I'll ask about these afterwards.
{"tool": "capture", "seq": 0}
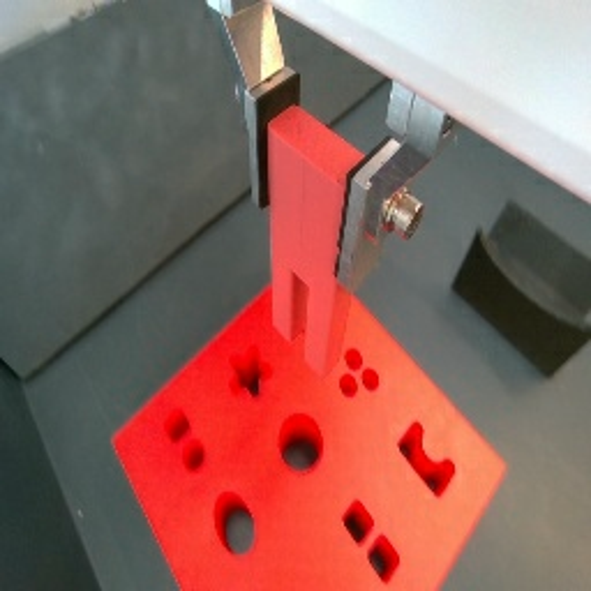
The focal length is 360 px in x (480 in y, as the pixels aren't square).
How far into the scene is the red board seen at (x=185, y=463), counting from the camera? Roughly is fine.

30 centimetres

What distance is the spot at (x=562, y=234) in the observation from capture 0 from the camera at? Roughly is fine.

44 centimetres

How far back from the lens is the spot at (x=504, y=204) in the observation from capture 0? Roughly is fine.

47 centimetres

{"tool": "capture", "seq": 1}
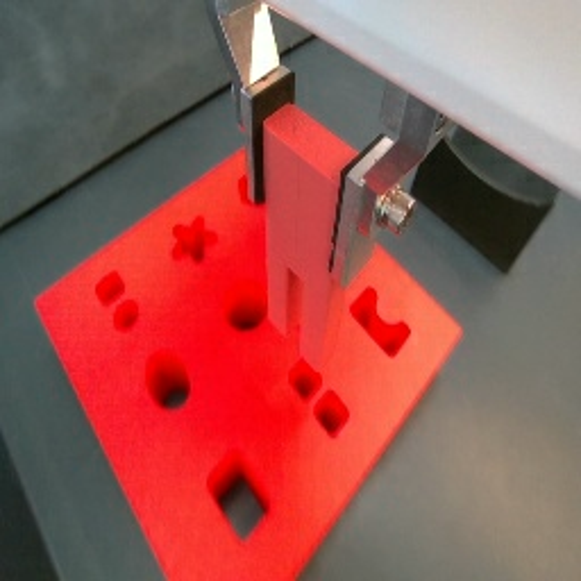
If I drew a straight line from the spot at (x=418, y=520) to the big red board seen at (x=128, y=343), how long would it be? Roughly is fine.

23 centimetres

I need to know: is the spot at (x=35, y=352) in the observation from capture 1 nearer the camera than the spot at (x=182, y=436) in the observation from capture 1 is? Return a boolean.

False

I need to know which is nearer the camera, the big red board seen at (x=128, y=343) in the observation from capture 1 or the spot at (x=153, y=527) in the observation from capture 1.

The spot at (x=153, y=527) in the observation from capture 1

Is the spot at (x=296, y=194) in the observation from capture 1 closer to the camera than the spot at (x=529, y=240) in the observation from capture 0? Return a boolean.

True

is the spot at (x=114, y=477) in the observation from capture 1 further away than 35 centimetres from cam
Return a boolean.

False

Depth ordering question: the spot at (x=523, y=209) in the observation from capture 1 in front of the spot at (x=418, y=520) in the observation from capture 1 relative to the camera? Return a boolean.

False

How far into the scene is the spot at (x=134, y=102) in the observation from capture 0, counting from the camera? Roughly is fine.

40 centimetres

